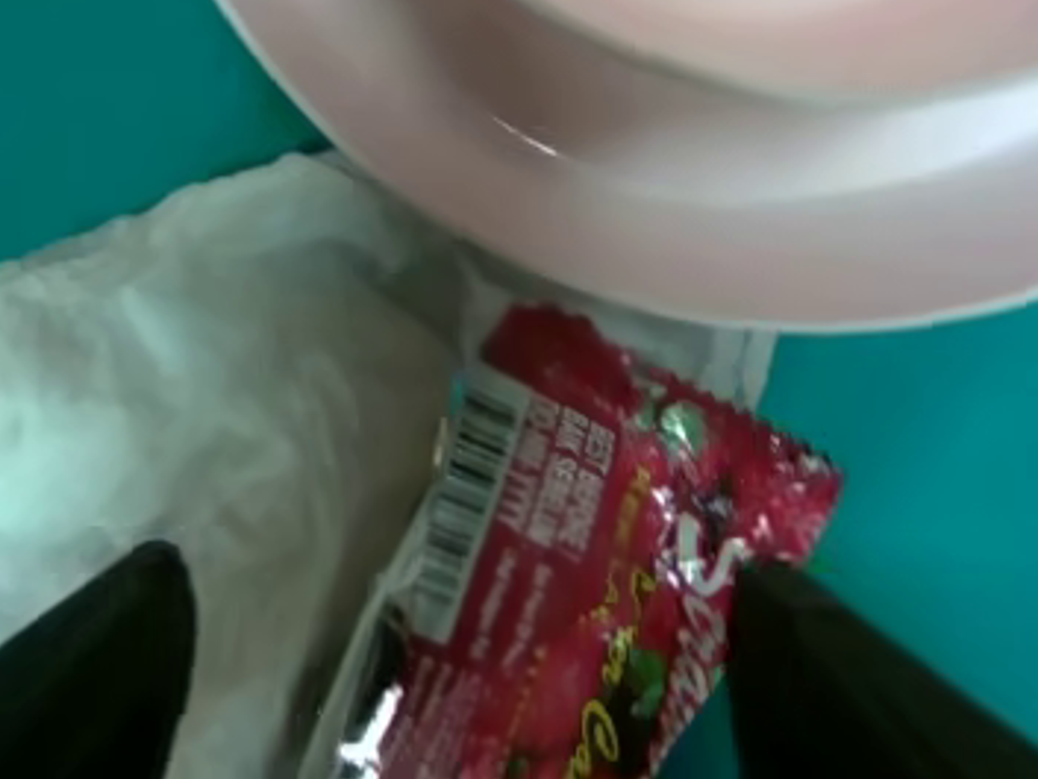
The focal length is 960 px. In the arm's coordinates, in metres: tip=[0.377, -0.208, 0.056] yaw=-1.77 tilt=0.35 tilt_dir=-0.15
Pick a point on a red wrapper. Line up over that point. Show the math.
Red wrapper: at (621, 486)
Spot straight below the gripper: (460, 509)
Gap right in the image ≈ 0.021 m
Gap up in the image ≈ 0.002 m
Image right, in the arm's axes = (cos(yaw), sin(yaw)) = (cos(-1.77), sin(-1.77)) = (-0.198, -0.980)
Image up, in the arm's axes = (-sin(yaw), cos(yaw)) = (0.980, -0.198)
Move = gap right × image right + gap up × image up = 0.021 × (-0.198, -0.980) + 0.002 × (0.980, -0.198) = (-0.002, -0.021) m
Goal = tip + move = (0.377, -0.208) + (-0.002, -0.021) = (0.375, -0.229) m
Length of the move = √((-0.002)² + (-0.021)²) = 0.021 m
Lined up before moving (within 0.02 m)? 0.021 ≥ 0.02, so no
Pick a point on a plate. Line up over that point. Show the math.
Plate: at (718, 207)
Spot straight below the gripper: (460, 509)
Gap right in the image ≈ 0.036 m
Gap up in the image ≈ 0.037 m
Image right, in the arm's axes = (cos(yaw), sin(yaw)) = (cos(-1.77), sin(-1.77)) = (-0.198, -0.980)
Image up, in the arm's axes = (-sin(yaw), cos(yaw)) = (0.980, -0.198)
Move = gap right × image right + gap up × image up = 0.036 × (-0.198, -0.980) + 0.037 × (0.980, -0.198) = (0.029, -0.043) m
Goal = tip + move = (0.377, -0.208) + (0.029, -0.043) = (0.406, -0.251) m
Length of the move = √(0.029² + (-0.043)²) = 0.052 m
Lined up before moving (within 0.02 m)? 0.052 ≥ 0.02, so no
